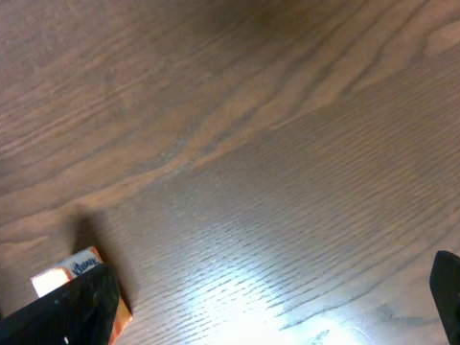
fingertips → the orange box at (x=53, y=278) - 21.1 cm
